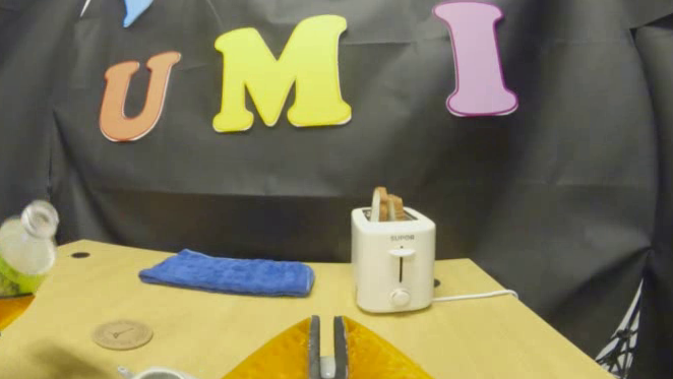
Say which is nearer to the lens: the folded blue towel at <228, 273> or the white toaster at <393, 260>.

That's the white toaster.

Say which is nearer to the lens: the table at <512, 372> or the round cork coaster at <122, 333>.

That's the table.

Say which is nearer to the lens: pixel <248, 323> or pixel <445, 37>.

That's pixel <248, 323>.

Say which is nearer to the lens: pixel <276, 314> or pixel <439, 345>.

That's pixel <439, 345>.

